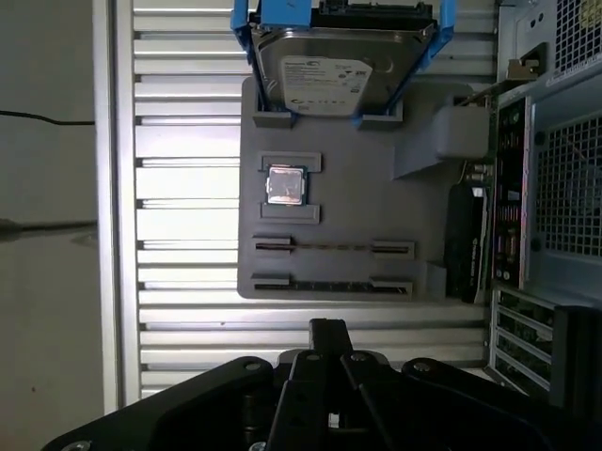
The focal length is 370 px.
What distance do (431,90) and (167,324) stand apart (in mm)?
335

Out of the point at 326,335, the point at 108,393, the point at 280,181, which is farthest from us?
the point at 108,393

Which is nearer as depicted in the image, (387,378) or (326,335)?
(387,378)

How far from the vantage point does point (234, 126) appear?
350 millimetres

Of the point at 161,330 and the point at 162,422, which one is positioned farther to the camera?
the point at 161,330

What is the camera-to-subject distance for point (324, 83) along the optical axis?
26.0 cm

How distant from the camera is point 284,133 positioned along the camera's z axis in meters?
0.34

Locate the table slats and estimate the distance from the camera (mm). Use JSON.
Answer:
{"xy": [189, 226], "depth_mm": 354}

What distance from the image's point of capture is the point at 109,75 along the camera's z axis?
1.132 feet

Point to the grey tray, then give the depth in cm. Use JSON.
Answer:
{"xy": [376, 201], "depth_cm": 34.6}

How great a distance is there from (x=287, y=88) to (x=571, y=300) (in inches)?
9.71

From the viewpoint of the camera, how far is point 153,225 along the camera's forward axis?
35.3 cm

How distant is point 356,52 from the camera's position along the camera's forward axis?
215 mm

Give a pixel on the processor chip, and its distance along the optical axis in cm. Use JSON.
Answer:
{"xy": [287, 184], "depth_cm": 33.3}

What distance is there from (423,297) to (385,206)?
0.09 m

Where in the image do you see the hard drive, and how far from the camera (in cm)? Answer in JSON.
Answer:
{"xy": [334, 66], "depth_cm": 23.3}

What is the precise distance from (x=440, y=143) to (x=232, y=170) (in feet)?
0.66

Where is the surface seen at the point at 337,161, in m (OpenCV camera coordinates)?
(0.033, -0.064, 0.344)

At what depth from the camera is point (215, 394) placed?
0.10 metres

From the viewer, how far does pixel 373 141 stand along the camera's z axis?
1.128 feet

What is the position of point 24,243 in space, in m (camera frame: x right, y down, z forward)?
(-0.868, 0.044, 1.152)
